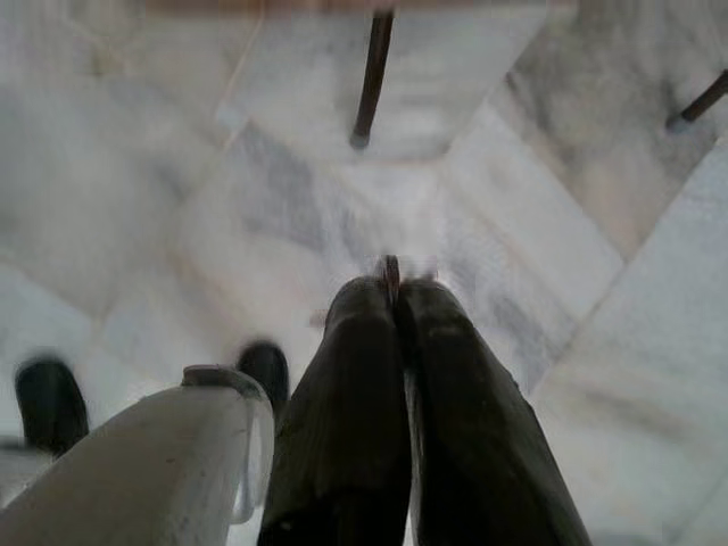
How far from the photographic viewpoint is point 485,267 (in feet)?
2.180

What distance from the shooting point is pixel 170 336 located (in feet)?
2.039

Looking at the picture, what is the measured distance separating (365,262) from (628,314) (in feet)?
1.327

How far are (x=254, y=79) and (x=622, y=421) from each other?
2.404ft

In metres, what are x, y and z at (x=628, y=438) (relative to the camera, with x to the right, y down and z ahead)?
(0.402, 0.256, 0.690)

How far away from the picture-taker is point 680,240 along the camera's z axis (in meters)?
0.690

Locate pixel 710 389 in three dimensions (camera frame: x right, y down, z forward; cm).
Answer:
(53.3, 18.4, 69.9)

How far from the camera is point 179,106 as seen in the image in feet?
2.035

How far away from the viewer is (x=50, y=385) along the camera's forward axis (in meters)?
0.594

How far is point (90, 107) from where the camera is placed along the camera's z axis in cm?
61.1

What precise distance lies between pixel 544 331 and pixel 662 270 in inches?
8.15

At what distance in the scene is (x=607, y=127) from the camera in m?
0.676

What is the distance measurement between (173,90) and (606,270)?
66.9 cm

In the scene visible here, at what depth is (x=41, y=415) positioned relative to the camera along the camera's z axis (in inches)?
22.84

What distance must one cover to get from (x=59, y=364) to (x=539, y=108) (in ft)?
2.477

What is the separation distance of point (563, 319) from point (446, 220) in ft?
0.752

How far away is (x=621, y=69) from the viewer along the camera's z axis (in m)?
0.676

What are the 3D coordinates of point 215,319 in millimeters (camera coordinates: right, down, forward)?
(-201, 68, 627)
